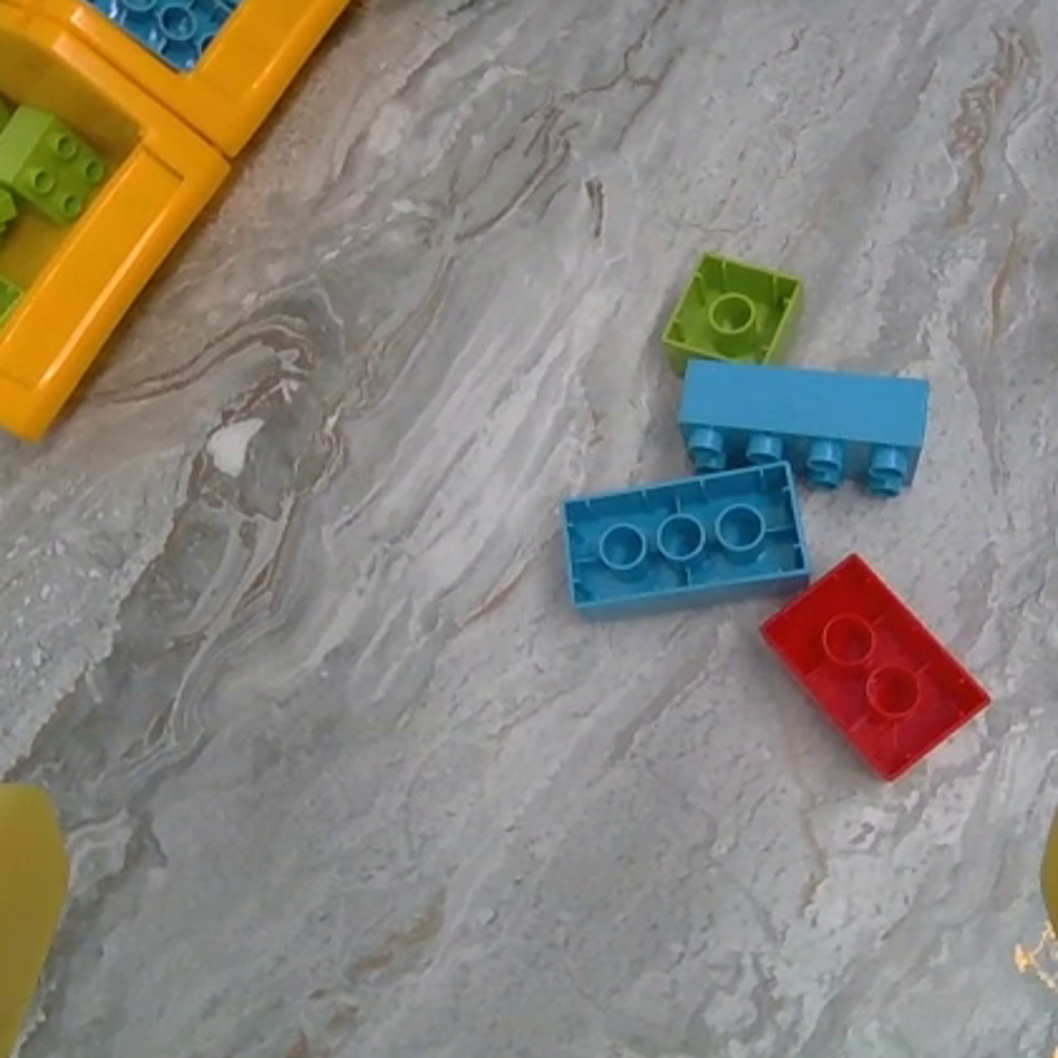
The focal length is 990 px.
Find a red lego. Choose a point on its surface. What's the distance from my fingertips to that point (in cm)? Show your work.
Where the fingertips would meet: pixel (550, 844), depth ≈ 9.3 cm
Red lego: pixel (852, 641), depth ≈ 24.8 cm
Ahead = object depth - fingertip depth = 24.8 - 9.3 = 15.5 cm
Right of the fingertips ≈ 7.8 cm
Down from the fingertips ≈ 0.7 cm
Straight-line distance = √(ahead² + right² + down²) = √(15.5² + 7.8² + 0.7²) = 17.4 cm
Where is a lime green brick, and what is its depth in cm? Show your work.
Position in the image: (39, 157)
Edges: (24, 198), (72, 130)
Size in the image = √((72 - 24)² + (198 - 130)²) = 83 px
Real size ≈ 3.2 cm
Distance from the camera = focal length · real size / size in the image = 990 · 3.2 / 83 = 38.2 cm
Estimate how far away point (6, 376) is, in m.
0.323
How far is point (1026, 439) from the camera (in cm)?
27.4
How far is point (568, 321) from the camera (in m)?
0.324
